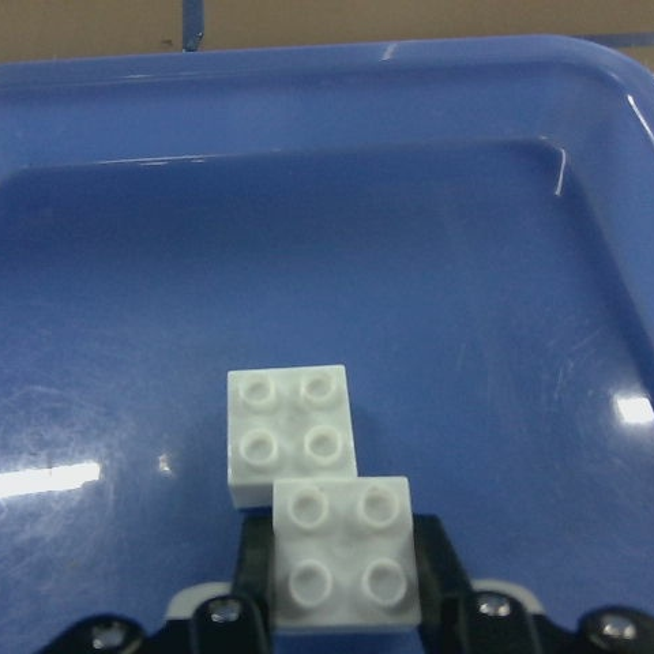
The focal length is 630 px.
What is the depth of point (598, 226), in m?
0.22
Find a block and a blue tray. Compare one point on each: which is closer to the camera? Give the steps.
Block: at (289, 421), depth ~ 16.2 cm
Blue tray: at (477, 224), depth ~ 22.4 cm
Depths: 16.2 < 22.4
Answer: block
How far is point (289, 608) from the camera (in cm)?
13.4
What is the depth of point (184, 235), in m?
0.22
